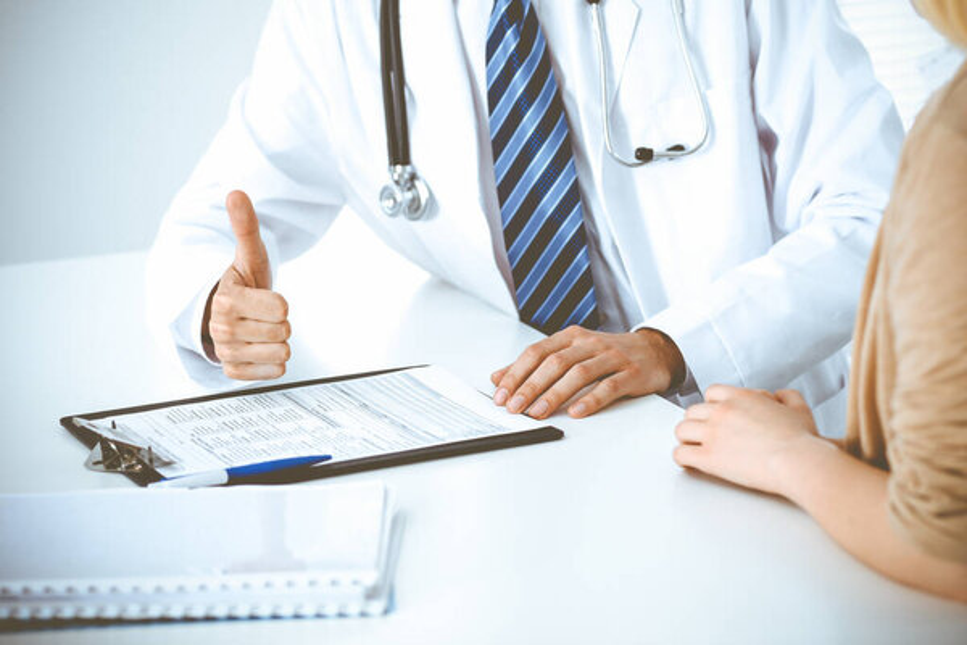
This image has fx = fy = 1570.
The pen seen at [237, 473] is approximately 1 centimetre in width.
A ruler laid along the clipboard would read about 34 centimetres.
